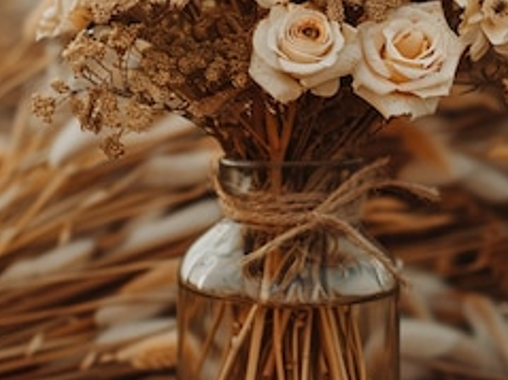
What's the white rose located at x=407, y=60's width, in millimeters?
43 mm

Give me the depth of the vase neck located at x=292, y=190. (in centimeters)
80.9 cm

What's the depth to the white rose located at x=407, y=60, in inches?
29.9 in

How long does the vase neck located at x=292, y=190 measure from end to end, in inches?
2.3 in

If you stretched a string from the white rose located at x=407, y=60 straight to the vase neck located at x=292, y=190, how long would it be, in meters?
0.079 m

